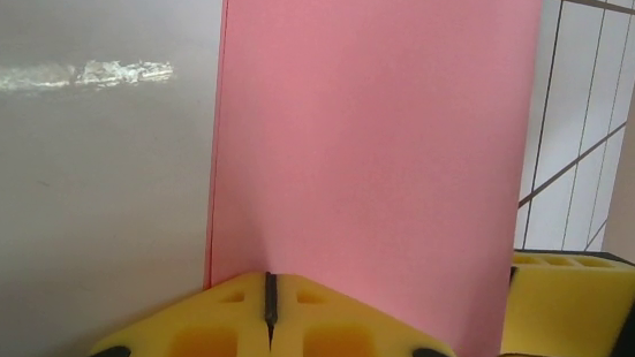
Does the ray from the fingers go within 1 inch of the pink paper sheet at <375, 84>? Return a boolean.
false
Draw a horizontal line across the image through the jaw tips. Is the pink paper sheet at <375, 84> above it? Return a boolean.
true
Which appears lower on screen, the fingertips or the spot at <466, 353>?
the spot at <466, 353>
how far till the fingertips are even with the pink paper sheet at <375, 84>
3.5 centimeters
